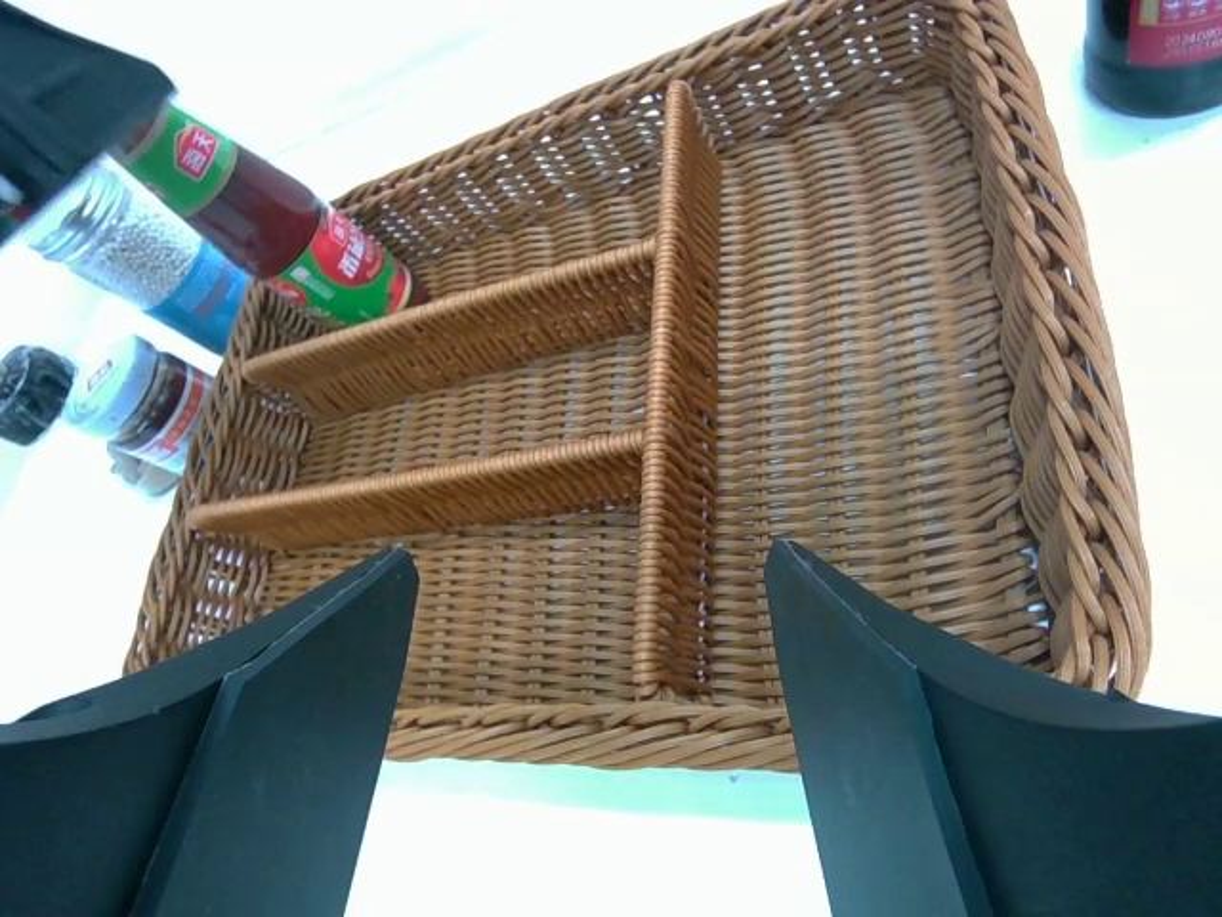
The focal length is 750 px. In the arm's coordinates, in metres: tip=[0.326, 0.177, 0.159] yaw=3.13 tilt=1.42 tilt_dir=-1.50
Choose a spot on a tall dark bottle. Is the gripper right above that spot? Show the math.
Tall dark bottle: pixel (1152, 48)
Spot straight below the gripper: (790, 691)
Gap right in the image: about 0.159 m
Gap up in the image: about 0.187 m
Image right, in the arm's axes = (cos(yaw), sin(yaw)) = (cos(3.13), sin(3.13)) = (-1.000, 0.012)
Image up, in the arm's axes = (-sin(yaw), cos(yaw)) = (-0.012, -1.000)
Move = gap right * image right + gap up * image up = 0.159 * (-1.000, 0.012) + 0.187 * (-0.012, -1.000) = (-0.161, -0.185) m
New position = tip + move = (0.326, 0.177) + (-0.161, -0.185) = (0.165, -0.008) m
Length of the move = sqrt((-0.161)^2 + (-0.185)^2) = 0.245 m
Lined up (within 0.02 m)? 0.245 >= 0.02, so no
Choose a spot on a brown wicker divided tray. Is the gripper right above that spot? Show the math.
Brown wicker divided tray: pixel (760, 287)
Spot straight below the gripper: (790, 691)
Gap right in the image: about 0.011 m (measured in the arm's xy plane; from this camera angle, the point appears left of the landing spot)
Gap up in the image: about 0.164 m
Image right, in the arm's axes = (cos(yaw), sin(yaw)) = (cos(3.13), sin(3.13)) = (-1.000, 0.012)
Image up, in the arm's axes = (-sin(yaw), cos(yaw)) = (-0.012, -1.000)
Move = gap right * image right + gap up * image up = 0.011 * (-1.000, 0.012) + 0.164 * (-0.012, -1.000) = (-0.013, -0.164) m
New position = tip + move = (0.326, 0.177) + (-0.013, -0.164) = (0.313, 0.013) m
Length of the move = sqrt((-0.013)^2 + (-0.164)^2) = 0.165 m
Lined up (within 0.02 m)? 0.165 >= 0.02, so no
